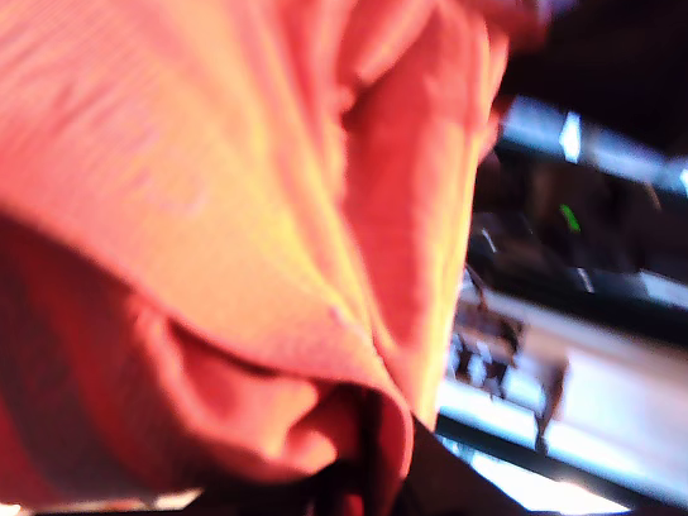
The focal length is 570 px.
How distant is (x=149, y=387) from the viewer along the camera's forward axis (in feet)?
0.274

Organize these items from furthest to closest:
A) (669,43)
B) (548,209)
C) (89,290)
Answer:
1. (548,209)
2. (669,43)
3. (89,290)

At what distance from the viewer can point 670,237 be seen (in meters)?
0.418

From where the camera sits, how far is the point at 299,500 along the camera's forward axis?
0.272ft

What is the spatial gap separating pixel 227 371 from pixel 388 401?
28mm

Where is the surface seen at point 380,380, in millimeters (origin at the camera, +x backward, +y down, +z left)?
(-91, 20, -6)

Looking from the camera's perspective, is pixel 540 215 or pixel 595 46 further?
pixel 540 215

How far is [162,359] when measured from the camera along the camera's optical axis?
8.5 centimetres

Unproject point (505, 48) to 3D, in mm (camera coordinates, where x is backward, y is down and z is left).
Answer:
(-216, -78, -60)

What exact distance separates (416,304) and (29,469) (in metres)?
0.095

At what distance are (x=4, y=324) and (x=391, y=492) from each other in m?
0.067

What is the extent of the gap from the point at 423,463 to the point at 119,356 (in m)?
0.050

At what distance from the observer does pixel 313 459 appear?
0.088m

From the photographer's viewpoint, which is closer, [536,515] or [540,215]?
[536,515]

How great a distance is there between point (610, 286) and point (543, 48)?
0.265m

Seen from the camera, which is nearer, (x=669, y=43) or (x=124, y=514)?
(x=124, y=514)

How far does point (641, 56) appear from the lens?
209mm

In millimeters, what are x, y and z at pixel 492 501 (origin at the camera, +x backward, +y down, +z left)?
(-74, 32, -19)

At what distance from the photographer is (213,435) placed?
83 millimetres

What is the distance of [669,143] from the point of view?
0.715 ft

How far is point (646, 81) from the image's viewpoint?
214 mm

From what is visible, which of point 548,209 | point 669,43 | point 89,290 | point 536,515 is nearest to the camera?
point 536,515

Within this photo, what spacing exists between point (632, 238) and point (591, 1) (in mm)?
236
